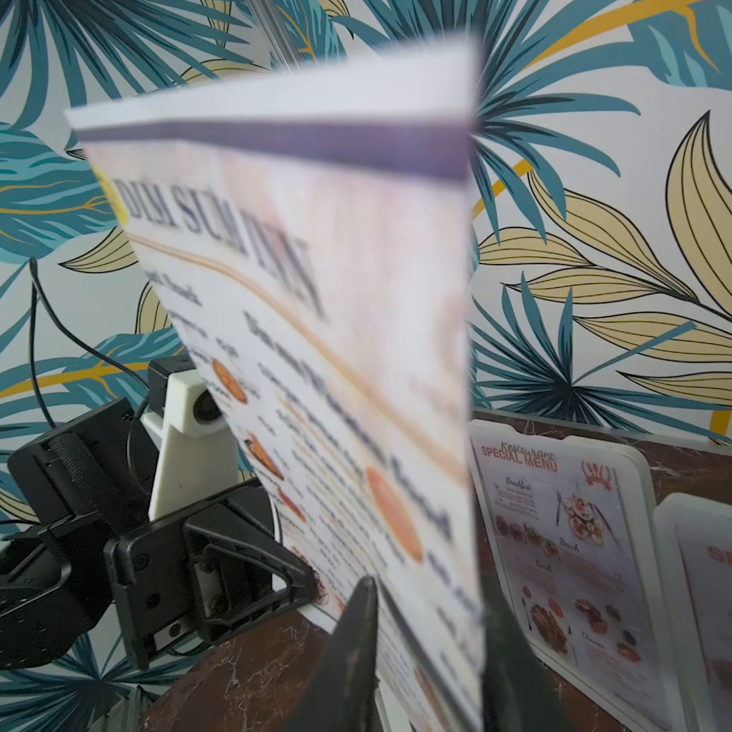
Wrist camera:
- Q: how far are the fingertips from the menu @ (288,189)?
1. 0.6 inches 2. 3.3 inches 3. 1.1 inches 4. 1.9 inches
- 2.
